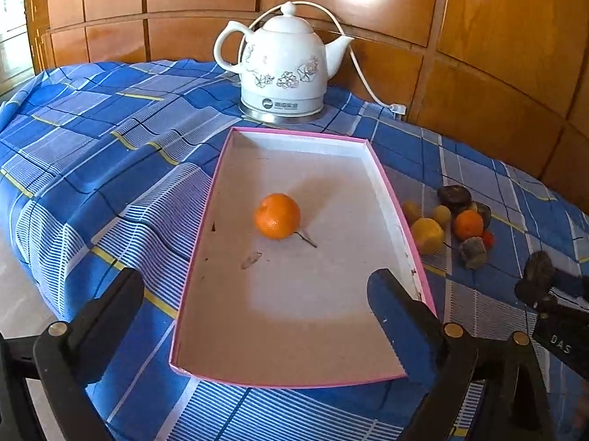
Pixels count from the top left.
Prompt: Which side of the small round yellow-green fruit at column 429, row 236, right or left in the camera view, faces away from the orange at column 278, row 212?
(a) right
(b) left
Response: a

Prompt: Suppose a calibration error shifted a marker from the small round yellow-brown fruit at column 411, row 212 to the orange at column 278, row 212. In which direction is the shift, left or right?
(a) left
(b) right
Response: a

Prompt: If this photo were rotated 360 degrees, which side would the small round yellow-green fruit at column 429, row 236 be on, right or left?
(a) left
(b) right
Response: b

